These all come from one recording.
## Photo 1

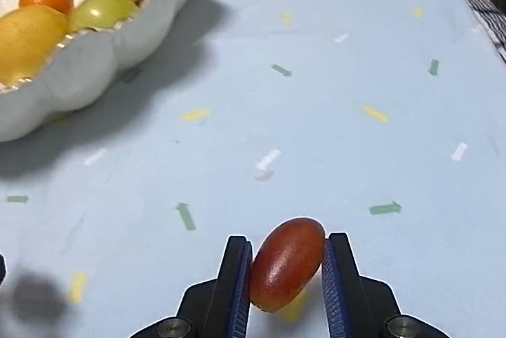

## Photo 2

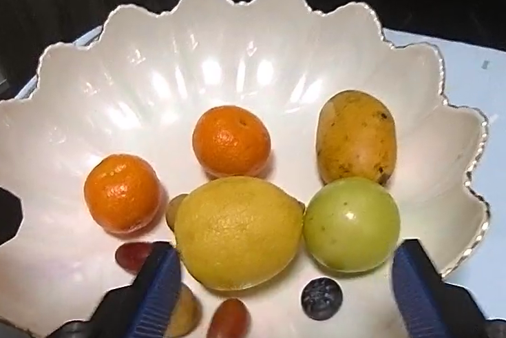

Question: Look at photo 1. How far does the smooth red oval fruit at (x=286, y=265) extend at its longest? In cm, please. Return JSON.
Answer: {"estimate_cm": 3.0}

